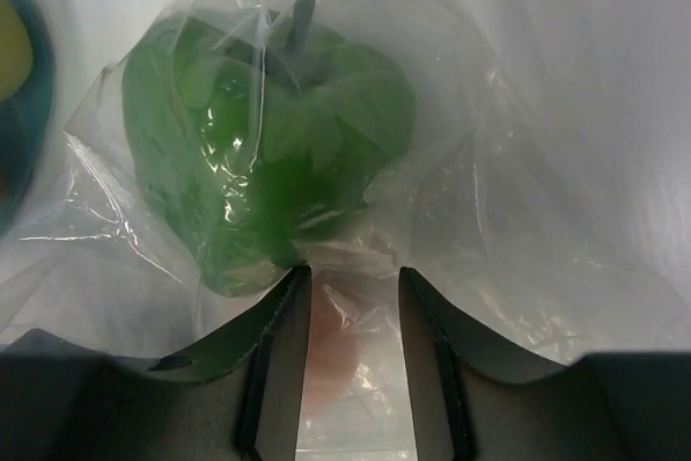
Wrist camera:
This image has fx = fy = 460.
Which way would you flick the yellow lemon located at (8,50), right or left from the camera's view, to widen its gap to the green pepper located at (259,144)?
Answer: left
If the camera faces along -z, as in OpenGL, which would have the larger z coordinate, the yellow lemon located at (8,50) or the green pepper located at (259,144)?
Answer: the green pepper
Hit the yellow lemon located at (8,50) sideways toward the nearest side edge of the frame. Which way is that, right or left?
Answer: left
